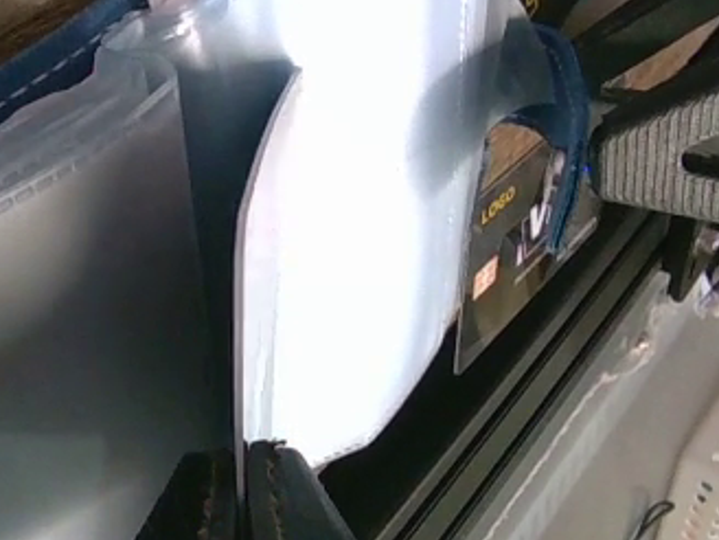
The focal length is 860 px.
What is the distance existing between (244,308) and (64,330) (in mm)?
31

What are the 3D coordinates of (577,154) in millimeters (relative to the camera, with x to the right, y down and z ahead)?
(40, -22, 165)

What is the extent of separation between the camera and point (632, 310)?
1.162 ft

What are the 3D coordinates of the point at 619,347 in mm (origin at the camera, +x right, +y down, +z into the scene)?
(98, 29, 351)

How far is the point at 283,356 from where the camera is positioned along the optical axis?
138 mm

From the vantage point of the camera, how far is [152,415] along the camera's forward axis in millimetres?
113

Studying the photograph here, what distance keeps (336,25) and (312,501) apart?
0.065 meters

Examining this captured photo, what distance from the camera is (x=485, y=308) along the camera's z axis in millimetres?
228

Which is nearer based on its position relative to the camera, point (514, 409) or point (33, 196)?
point (33, 196)

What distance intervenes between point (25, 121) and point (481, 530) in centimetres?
24.2

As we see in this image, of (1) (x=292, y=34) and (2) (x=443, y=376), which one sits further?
(2) (x=443, y=376)

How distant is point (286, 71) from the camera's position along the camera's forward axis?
0.111m

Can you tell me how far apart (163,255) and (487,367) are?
0.545ft

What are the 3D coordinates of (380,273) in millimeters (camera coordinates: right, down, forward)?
(3, 0, 150)

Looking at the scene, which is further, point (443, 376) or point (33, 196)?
point (443, 376)

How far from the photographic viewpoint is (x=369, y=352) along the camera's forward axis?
15.8cm

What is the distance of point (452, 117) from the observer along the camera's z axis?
5.80 inches

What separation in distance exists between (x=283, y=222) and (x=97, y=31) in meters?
0.045

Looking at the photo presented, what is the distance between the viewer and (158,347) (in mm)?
109

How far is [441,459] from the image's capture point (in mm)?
243

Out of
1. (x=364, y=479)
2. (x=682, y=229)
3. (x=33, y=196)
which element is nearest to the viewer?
(x=33, y=196)

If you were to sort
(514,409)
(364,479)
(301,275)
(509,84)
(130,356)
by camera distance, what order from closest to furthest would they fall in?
(130,356), (301,275), (509,84), (364,479), (514,409)

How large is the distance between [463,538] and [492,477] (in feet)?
0.072
